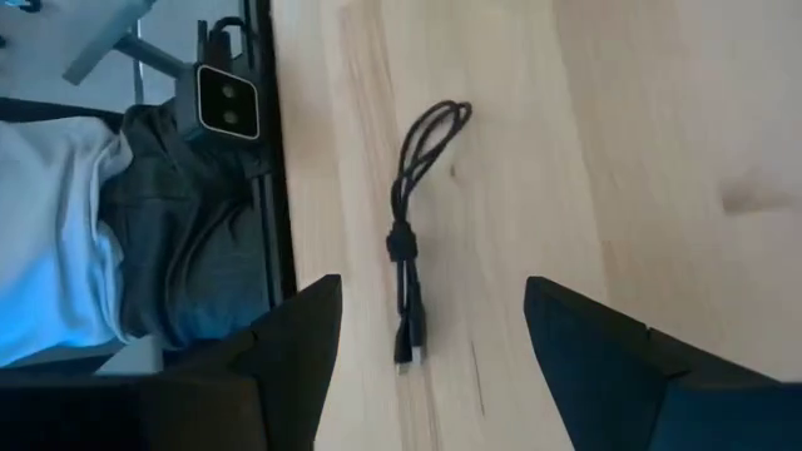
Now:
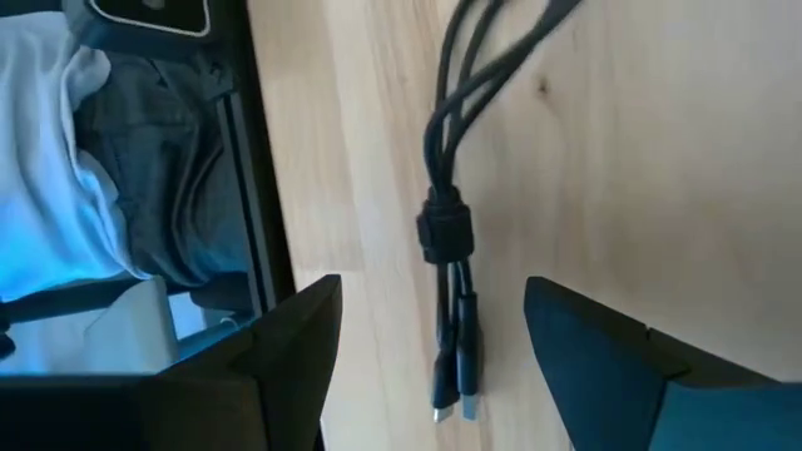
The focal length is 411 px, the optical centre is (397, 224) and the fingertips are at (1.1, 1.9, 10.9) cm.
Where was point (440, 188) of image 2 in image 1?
[399, 221]
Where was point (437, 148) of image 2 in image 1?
[398, 196]
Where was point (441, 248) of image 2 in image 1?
[400, 253]
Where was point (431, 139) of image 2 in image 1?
[395, 191]
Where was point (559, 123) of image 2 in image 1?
[461, 190]
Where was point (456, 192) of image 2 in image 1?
[408, 225]
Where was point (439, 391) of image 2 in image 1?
[398, 351]
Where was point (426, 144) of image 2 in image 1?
[391, 199]
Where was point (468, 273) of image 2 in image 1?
[415, 271]
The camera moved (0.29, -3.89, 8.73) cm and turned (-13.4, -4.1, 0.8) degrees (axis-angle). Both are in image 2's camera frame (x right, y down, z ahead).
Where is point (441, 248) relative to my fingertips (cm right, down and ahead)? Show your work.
Same point in image 1: (400, 253)
Lens distortion: small
Corrected for the turn = (400, 253) rotated by (13.4, 4.1, -0.8) degrees = (430, 156)
Parallax in y = 156 − 248 = -92 px
Pixels from centre = 156 − 224 = -68 px
Depth = (focal length × move down − pixels from centre × move ahead) / parallax = (411 × (-3.89) − (-68) × 8.73) / (-92) = (-1598.79 − (-593.64)) / (-92) = -1005.15 / (-92) = 10.9 cm
Right of the camera = (x − centre x) × depth / focal length = (441 − 397) × 10.9 / 411 = 1.2 cm
Down from the camera = (y − centre y) × depth / focal length = (248 − 224) × 10.9 / 411 = 0.6 cm
Offset = (right, down, depth) − fingertips = (1.2, 0.6, 10.9) − (1.1, 1.9, 10.9) = (0.1, -1.3, 0.0) cm
Between the fingers? maybe
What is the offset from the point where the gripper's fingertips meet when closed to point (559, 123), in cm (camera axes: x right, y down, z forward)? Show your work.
Same point in image 1: (461, 190)
Lens distortion: small
Corrected for the turn = (461, 190) rotated by (13.4, 4.1, -0.8) degrees = (494, 87)
Parallax in x = 494 − 559 = -65 px
Pixels from centre = 494 − 397 = 97 px
Depth = (focal length × move right − pixels from centre × move ahead) / parallax = (411 × 0.29 − 97 × 8.73) / (-65) = (119.19 − 846.81) / (-65) = -727.62 / (-65) = 11.2 cm
Right of the camera = (x − centre x) × depth / focal length = (559 − 397) × 11.2 / 411 = 4.4 cm
Down from the camera = (y − centre y) × depth / focal length = (123 − 224) × 11.2 / 411 = -2.8 cm
Offset = (right, down, depth) − fingertips = (4.4, -2.8, 11.2) − (1.1, 1.9, 10.9) = (3.3, -4.7, 0.3) cm
Between the fingers? no
